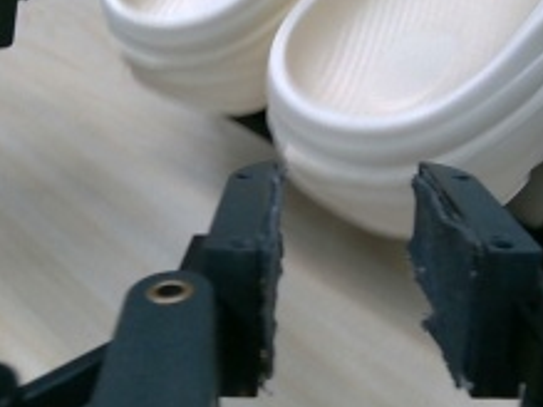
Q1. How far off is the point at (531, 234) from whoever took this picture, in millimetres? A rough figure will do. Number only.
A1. 268

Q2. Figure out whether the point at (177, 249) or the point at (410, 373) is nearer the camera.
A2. point at (410, 373)

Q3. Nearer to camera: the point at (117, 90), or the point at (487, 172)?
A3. point at (487, 172)

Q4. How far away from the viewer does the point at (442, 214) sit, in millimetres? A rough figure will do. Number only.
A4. 88

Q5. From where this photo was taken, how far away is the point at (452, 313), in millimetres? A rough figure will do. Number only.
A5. 84

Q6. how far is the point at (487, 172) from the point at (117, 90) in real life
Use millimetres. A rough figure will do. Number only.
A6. 304

